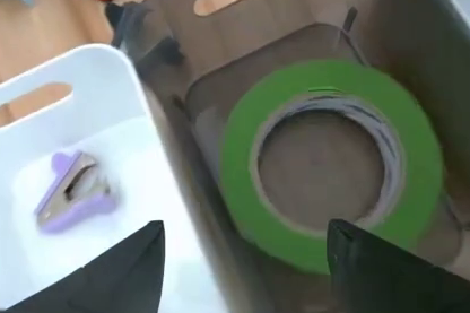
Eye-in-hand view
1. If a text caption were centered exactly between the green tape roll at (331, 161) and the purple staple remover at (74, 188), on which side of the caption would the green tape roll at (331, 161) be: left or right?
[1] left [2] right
[2] right
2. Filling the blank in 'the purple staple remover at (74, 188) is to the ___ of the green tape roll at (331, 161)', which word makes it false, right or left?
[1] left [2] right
[2] right
